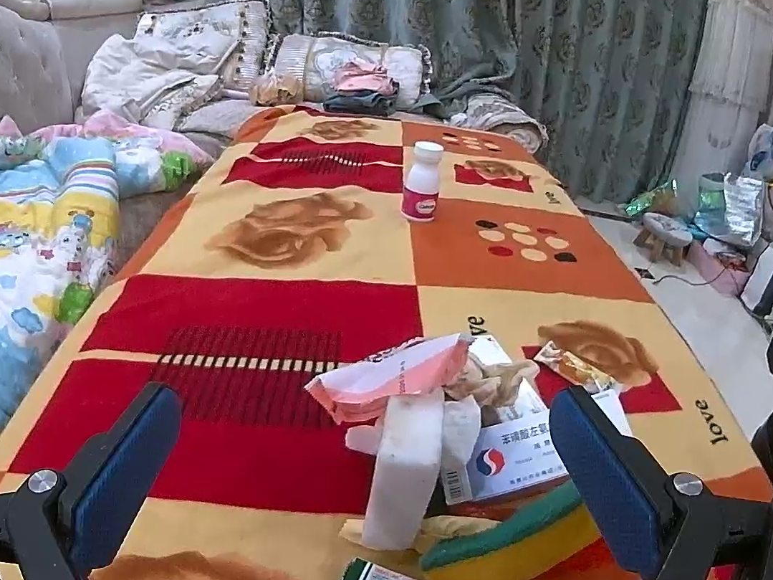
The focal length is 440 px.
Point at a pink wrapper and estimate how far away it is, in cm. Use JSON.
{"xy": [388, 386], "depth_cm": 22.0}
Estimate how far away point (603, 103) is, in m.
2.028
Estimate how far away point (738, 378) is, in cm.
108.0
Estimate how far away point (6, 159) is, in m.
0.847
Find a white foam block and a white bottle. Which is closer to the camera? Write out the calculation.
White foam block: pixel (399, 475), depth ≈ 18.1 cm
White bottle: pixel (423, 192), depth ≈ 60.0 cm
Comparison: 18.1 < 60.0
Closer: white foam block
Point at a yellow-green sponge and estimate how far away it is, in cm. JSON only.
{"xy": [503, 550], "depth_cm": 15.9}
